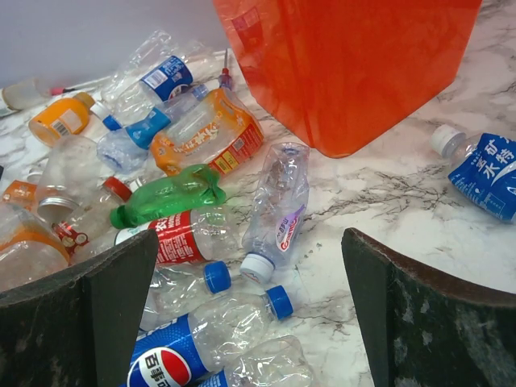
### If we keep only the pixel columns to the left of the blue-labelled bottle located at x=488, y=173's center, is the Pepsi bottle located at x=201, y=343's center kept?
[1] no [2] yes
2

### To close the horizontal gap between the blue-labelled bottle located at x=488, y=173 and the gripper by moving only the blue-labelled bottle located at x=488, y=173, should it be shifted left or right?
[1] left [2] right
1

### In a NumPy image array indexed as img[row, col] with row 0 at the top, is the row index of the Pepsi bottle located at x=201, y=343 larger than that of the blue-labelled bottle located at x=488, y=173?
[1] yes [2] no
1

